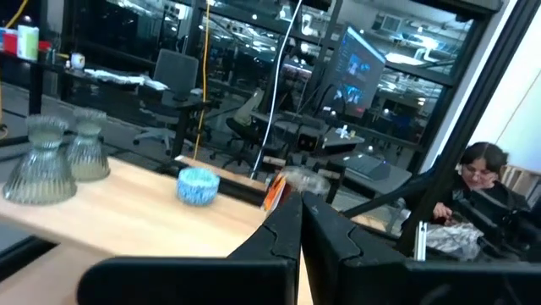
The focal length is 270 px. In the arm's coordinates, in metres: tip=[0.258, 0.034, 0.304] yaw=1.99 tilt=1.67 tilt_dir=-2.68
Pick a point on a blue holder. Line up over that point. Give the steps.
Blue holder: pixel (198, 182)
Spot straight below the gripper: below the picture
Error right in the picture ≈ -0.089 m
Error up in the picture ≈ 0.282 m
Picture right, in the arm's axes = (cos(yaw), sin(yaw)) = (cos(1.99), sin(1.99)) = (-0.407, 0.913)
Picture up, in the arm's axes = (-sin(yaw), cos(yaw)) = (-0.913, -0.407)
Move = error right × picture right + error up × picture up = -0.089 × (-0.407, 0.913) + 0.282 × (-0.913, -0.407) = (-0.221, -0.196) m
Goal = tip + move = (0.258, 0.034) + (-0.221, -0.196) = (0.037, -0.162) m
Length of the move = √((-0.221)² + (-0.196)²) = 0.295 m
Already lined up (within 0.02 m)? 0.295 ≥ 0.02, so no
